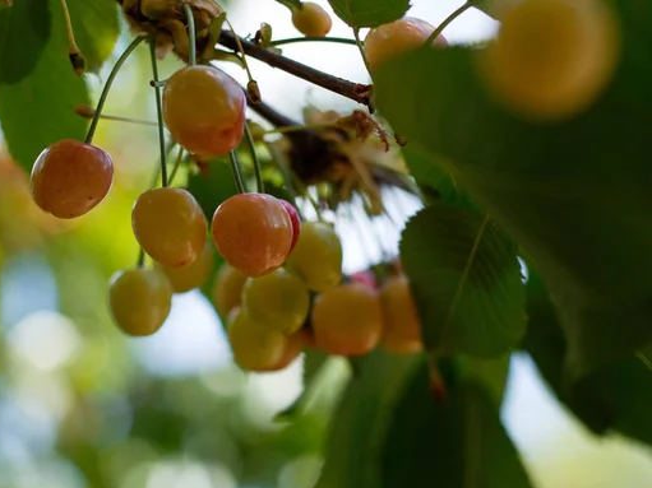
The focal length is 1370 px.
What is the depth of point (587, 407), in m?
0.408
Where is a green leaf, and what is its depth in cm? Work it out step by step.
Position in the image: (463, 280)
Edges: (431, 205), (495, 354)
Size in the image = √((495 − 431)² + (354 − 205)²) = 162 px
True size ≈ 4.2 cm
Depth = focal length × true size ÷ size in the image = 1370 × 4.2 ÷ 162 = 35.5 cm
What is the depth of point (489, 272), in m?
0.345
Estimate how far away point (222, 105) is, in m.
0.282
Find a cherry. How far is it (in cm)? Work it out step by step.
Position in the image: (204, 110)
Edges: (184, 68), (225, 153)
Size in the image = √((225 − 184)² + (153 − 68)²) = 94 px
True size ≈ 2.0 cm
Depth = focal length × true size ÷ size in the image = 1370 × 2.0 ÷ 94 = 29.1 cm
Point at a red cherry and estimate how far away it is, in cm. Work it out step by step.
Position in the image: (292, 221)
Edges: (283, 199), (292, 250)
Size in the image = √((292 − 283)² + (250 − 199)²) = 52 px
True size ≈ 1.2 cm
Depth = focal length × true size ÷ size in the image = 1370 × 1.2 ÷ 52 = 31.6 cm
